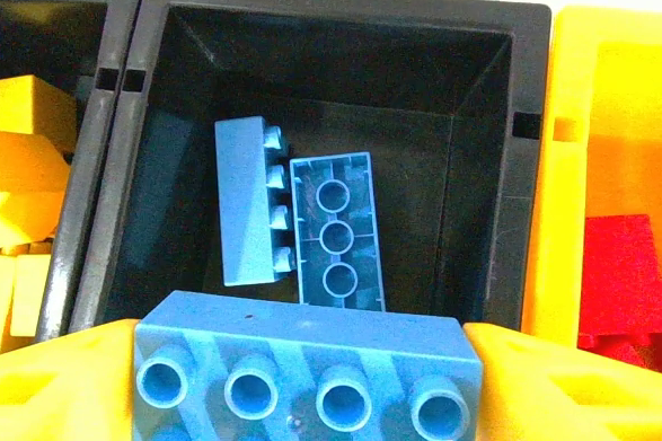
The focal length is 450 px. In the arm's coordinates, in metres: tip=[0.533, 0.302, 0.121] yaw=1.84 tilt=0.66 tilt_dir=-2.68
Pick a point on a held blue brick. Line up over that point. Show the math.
Held blue brick: pixel (301, 379)
Where the gripper would land: (303, 345)
Gap right in the picture ~ 0.001 m
Gap up in the picture ~ -0.003 m
Picture right, in the arm's axes = (cos(yaw), sin(yaw)) = (cos(1.84), sin(1.84)) = (-0.266, 0.964)
Picture up, in the arm's axes = (-sin(yaw), cos(yaw)) = (-0.964, -0.266)
Move = gap right * picture right + gap up * picture up = 0.001 * (-0.266, 0.964) + (-0.003) * (-0.964, -0.266) = (0.003, 0.002) m
New position = tip + move = (0.533, 0.302) + (0.003, 0.002) = (0.536, 0.304) m
Distance to move = sqrt(0.003**2 + 0.002**2) = 0.004 m
Already lined up (within 0.02 m)? 0.004 < 0.02, so yes
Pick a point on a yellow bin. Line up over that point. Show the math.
Yellow bin: pixel (571, 182)
Where the gripper would land: (303, 345)
Gap right in the picture ~ 0.064 m
Gap up in the picture ~ 0.037 m
Picture right, in the arm's axes = (cos(yaw), sin(yaw)) = (cos(1.84), sin(1.84)) = (-0.266, 0.964)
Picture up, in the arm's axes = (-sin(yaw), cos(yaw)) = (-0.964, -0.266)
Move = gap right * picture right + gap up * picture up = 0.064 * (-0.266, 0.964) + 0.037 * (-0.964, -0.266) = (-0.053, 0.052) m
New position = tip + move = (0.533, 0.302) + (-0.053, 0.052) = (0.480, 0.354) m
Distance to move = sqrt((-0.053)**2 + 0.052**2) = 0.074 m
Already lined up (within 0.02 m)? 0.074 >= 0.02, so no
